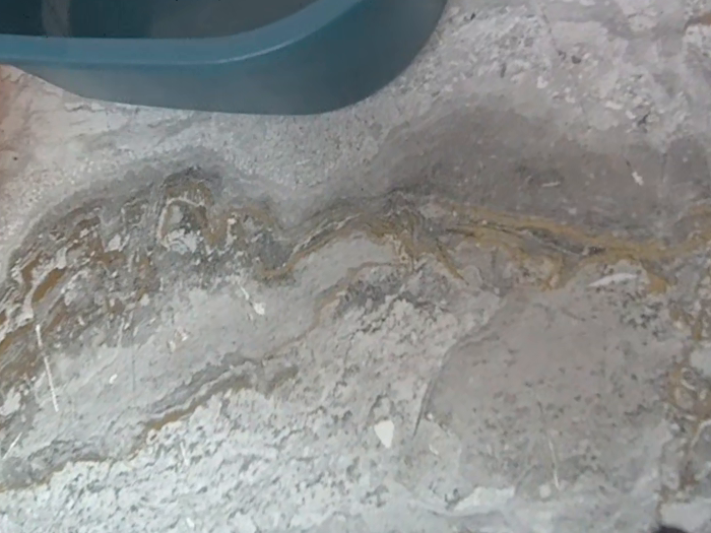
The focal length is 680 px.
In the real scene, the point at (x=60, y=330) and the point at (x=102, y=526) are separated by 5.6 centimeters, point to point.
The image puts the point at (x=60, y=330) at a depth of 21.3 centimeters.
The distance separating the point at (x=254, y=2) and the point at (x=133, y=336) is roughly 10.4 centimeters.
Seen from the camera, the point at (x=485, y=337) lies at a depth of 17.6 centimeters.
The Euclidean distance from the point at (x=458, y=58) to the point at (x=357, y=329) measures 7.6 centimeters.
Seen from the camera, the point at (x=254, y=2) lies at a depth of 21.0 centimeters.
